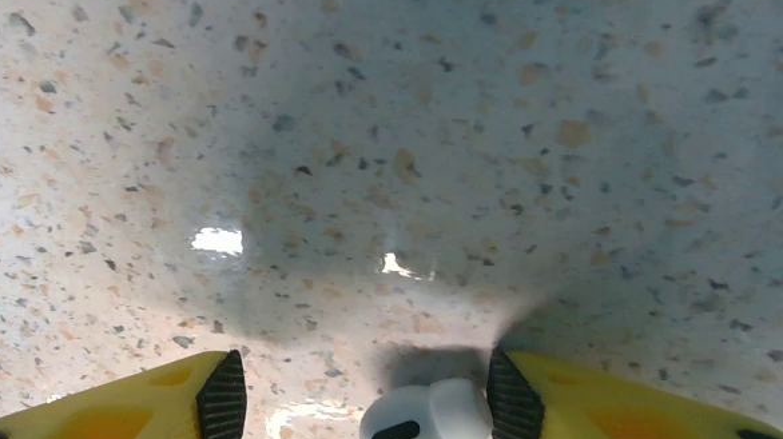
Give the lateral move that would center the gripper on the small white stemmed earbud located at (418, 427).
About 0.9cm to the right, I think.

